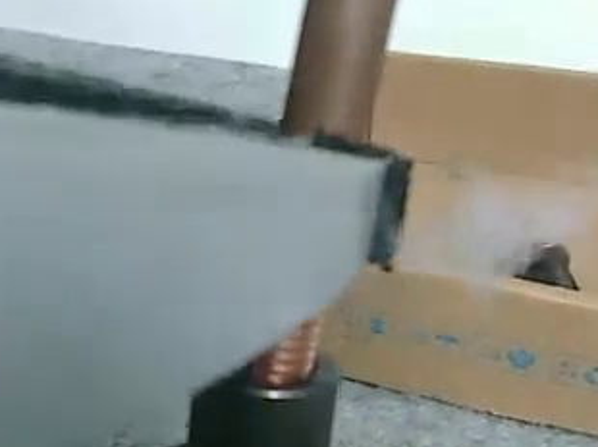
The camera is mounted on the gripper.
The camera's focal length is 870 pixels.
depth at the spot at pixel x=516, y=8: 445 millimetres.
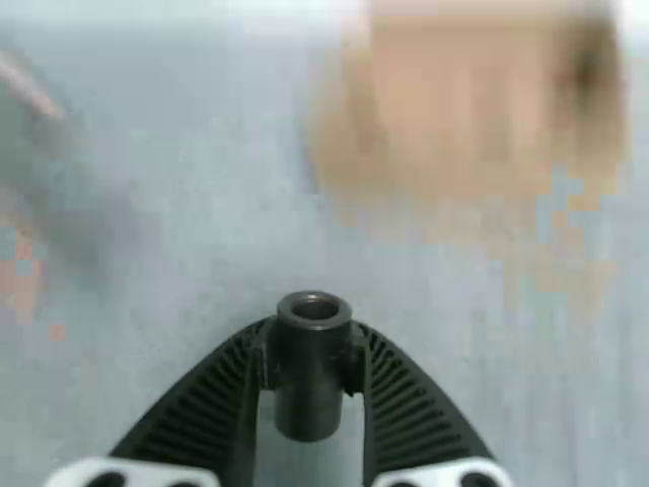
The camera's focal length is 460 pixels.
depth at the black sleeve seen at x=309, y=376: 113 millimetres.
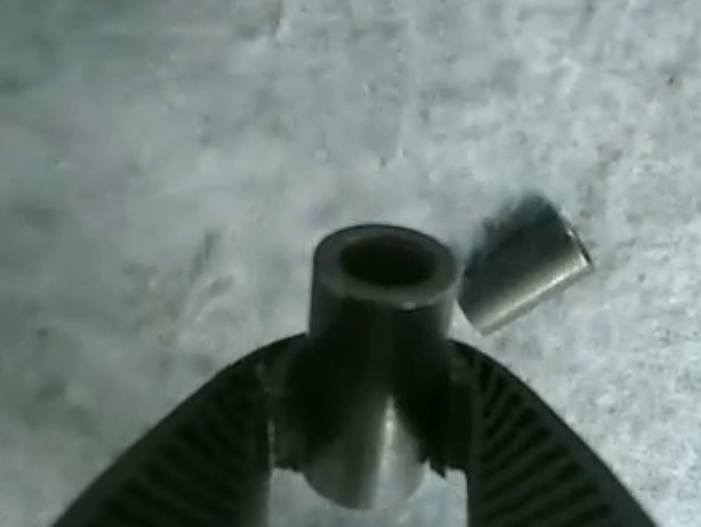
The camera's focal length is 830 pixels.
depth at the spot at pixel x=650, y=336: 225 millimetres.
